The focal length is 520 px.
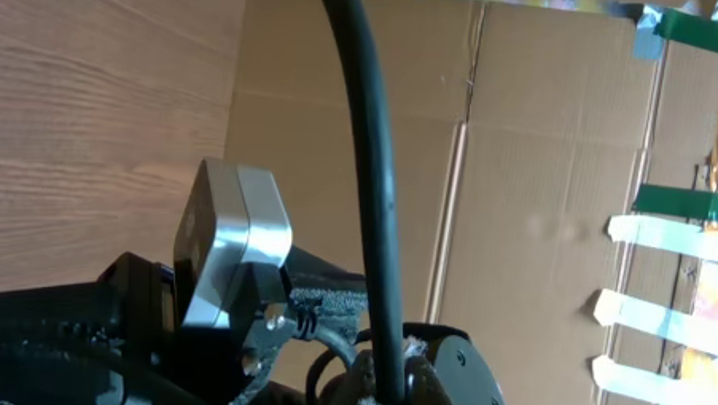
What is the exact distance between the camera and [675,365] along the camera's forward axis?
0.846m

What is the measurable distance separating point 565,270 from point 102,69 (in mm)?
767

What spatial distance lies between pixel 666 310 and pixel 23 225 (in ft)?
3.093

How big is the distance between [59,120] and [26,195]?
0.093m

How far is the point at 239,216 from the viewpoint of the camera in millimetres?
156

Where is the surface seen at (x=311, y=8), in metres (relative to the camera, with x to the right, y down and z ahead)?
(-0.087, -0.359, 0.963)

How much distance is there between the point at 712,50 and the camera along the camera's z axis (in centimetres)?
80.3

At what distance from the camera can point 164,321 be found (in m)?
0.195

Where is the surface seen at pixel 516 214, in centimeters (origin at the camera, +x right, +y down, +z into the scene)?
(27.8, 2.1, 89.1)

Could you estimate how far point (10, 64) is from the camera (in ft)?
1.800

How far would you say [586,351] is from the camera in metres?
0.877

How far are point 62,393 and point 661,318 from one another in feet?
3.052

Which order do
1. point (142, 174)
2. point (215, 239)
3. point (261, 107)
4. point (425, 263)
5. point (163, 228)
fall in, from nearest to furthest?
point (215, 239) → point (142, 174) → point (163, 228) → point (425, 263) → point (261, 107)

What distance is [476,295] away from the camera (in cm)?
91.3

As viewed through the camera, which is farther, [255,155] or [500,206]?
[255,155]

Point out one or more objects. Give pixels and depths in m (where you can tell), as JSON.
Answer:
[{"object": "black cord", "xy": [365, 145]}, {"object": "cardboard wall", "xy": [558, 179], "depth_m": 0.873}]

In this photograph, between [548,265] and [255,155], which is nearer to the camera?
[548,265]

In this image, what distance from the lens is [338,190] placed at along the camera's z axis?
96.2 cm
